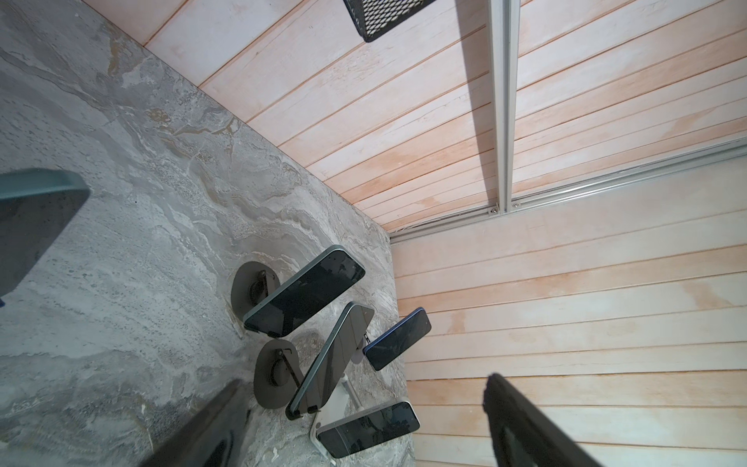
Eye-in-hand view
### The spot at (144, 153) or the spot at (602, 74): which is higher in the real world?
It's the spot at (602, 74).

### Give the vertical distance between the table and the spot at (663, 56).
It's 61.4 cm up.

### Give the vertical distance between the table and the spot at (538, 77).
Its height is 43.2 cm.

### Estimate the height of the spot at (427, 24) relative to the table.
Its height is 29.1 cm.

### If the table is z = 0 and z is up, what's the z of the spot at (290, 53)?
Its height is 12.2 cm.

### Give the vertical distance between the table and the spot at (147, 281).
Its height is 0.0 cm.

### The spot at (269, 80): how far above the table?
It's 7.4 cm up.

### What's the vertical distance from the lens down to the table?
The camera is at 30.1 cm.

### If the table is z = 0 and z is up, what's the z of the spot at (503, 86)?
Its height is 36.8 cm.

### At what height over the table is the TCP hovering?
I'd estimate 25.0 cm.

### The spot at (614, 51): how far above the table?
It's 53.5 cm up.

